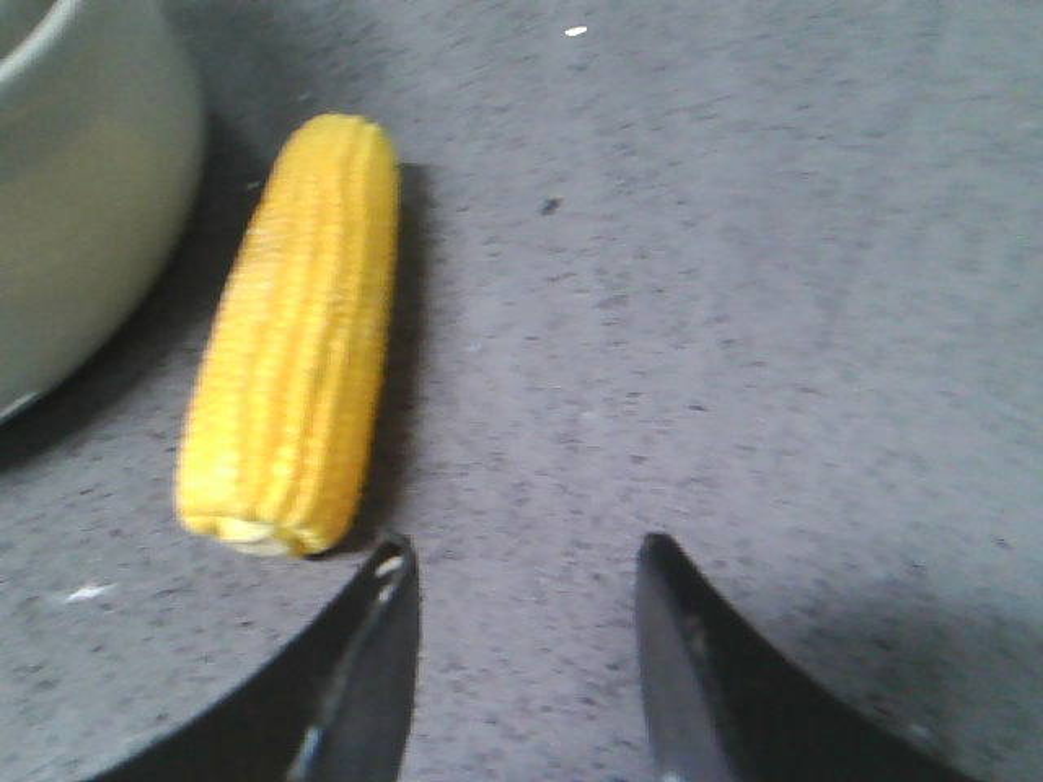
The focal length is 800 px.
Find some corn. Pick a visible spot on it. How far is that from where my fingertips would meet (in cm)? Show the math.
Where the fingertips would meet: pixel (532, 590), depth ≈ 11.7 cm
Corn: pixel (272, 456), depth ≈ 21.6 cm
Forward = object depth − fingertip depth = 21.6 − 11.7 = 9.9 cm
Right of the fingertips ≈ -6.9 cm
Down from the fingertips ≈ -0.9 cm
Distance = √(forward² + right² + down²) = √(9.9² + (-6.9)² + (-0.9)²) = 12.1 cm
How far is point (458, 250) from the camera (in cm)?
29.6
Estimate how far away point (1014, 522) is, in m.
0.230
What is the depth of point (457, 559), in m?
0.242
